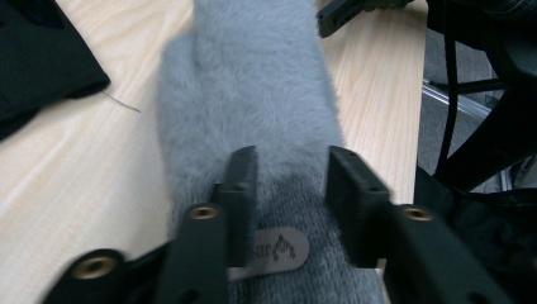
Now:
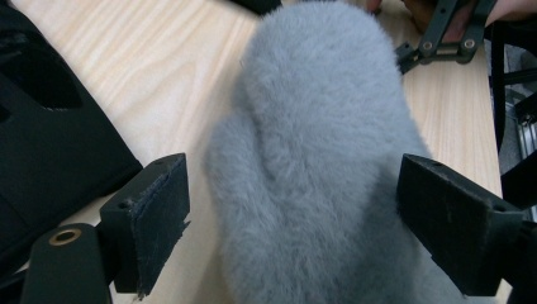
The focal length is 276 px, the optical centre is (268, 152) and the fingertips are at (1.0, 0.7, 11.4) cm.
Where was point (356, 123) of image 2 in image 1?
[264, 29]
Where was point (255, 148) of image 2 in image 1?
[191, 49]
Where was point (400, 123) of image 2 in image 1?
[302, 36]
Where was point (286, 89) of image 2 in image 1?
[217, 6]
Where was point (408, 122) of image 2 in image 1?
[309, 37]
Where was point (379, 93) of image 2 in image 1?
[288, 14]
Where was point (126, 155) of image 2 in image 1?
[96, 69]
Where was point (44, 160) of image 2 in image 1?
[29, 62]
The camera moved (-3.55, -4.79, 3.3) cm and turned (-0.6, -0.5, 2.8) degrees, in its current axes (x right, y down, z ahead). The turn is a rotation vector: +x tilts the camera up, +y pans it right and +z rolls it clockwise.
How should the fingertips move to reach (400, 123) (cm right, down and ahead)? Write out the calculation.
In image 1: (302, 36)
Lens distortion: small
With the camera's turn undone = (302, 36) rotated by (0.6, 0.5, -2.8) degrees = (299, 31)
Shift in x = 299 - 400 = -101 px
Pixels from centre = 299 - 268 = 31 px
Depth = (focal length × move right - pixels from centre × move ahead) / shift = (276 × (-3.55) - 31 × 3.3) / (-101) = (-979.8 - 102.3) / (-101) = -1082.1 / (-101) = 10.7 cm
Right of the camera = (x - centre x) × depth / focal length = (400 - 268) × 10.7 / 276 = 5.1 cm
Down from the camera = (y - centre y) × depth / focal length = (123 - 152) × 10.7 / 276 = -1.1 cm
From the fingertips = (right, down, depth) - fingertips = (5.1, -1.1, 10.7) - (1.0, 0.7, 11.4) = (4.1, -1.8, -0.7) cm
If I closed now, would that point be between the fingertips? no
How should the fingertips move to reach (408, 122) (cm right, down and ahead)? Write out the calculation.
In image 1: (309, 37)
Lens distortion: small
With the camera's turn undone = (309, 37) rotated by (0.6, 0.5, -2.8) degrees = (306, 32)
Shift in x = 306 - 408 = -102 px
Pixels from centre = 306 - 268 = 38 px
Depth = (focal length × move right - pixels from centre × move ahead) / shift = (276 × (-3.55) - 38 × 3.3) / (-102) = (-979.8 - 125.4) / (-102) = -1105.2 / (-102) = 10.8 cm
Right of the camera = (x - centre x) × depth / focal length = (408 - 268) × 10.8 / 276 = 5.5 cm
Down from the camera = (y - centre y) × depth / focal length = (122 - 152) × 10.8 / 276 = -1.2 cm
From the fingertips = (right, down, depth) - fingertips = (5.5, -1.2, 10.8) - (1.0, 0.7, 11.4) = (4.5, -1.9, -0.6) cm
If I closed now, would that point be between the fingertips? no
